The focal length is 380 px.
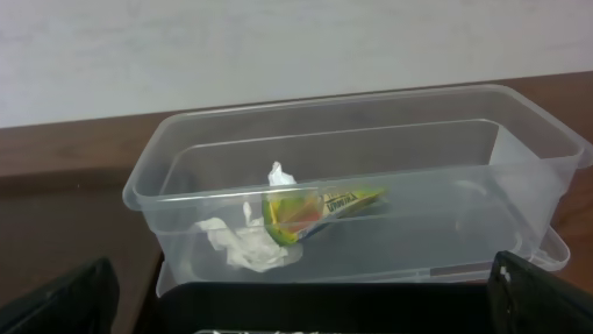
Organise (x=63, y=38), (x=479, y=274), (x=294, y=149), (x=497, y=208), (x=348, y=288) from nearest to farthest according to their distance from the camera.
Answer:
(x=348, y=288) < (x=497, y=208) < (x=479, y=274) < (x=294, y=149) < (x=63, y=38)

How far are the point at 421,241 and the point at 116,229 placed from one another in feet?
0.95

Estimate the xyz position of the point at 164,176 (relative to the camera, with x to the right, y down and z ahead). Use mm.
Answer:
(-106, 7, 303)

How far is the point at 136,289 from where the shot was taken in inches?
12.37

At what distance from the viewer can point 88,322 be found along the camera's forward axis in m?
0.09

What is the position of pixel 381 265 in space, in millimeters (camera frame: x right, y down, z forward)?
(67, 77, 297)

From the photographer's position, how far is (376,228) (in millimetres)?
278

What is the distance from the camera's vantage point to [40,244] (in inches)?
14.57

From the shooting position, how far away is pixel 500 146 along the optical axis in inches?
13.99

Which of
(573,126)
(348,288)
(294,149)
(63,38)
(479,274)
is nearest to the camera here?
(348,288)

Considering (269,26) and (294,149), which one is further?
(269,26)

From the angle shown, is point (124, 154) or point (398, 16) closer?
point (124, 154)

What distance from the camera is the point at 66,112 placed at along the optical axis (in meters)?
0.62

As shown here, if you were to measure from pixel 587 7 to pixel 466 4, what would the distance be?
0.19 m

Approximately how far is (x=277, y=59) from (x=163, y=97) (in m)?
0.20

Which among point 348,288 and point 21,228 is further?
point 21,228

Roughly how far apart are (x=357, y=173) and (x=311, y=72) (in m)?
0.26

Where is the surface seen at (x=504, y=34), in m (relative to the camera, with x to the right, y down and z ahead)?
(0.323, -0.206, 0.574)

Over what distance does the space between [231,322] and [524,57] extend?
23.59 inches

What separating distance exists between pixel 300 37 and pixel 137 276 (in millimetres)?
404

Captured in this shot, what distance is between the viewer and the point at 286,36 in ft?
1.85

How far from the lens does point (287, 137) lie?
0.36 metres

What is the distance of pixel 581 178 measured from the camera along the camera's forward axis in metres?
0.39
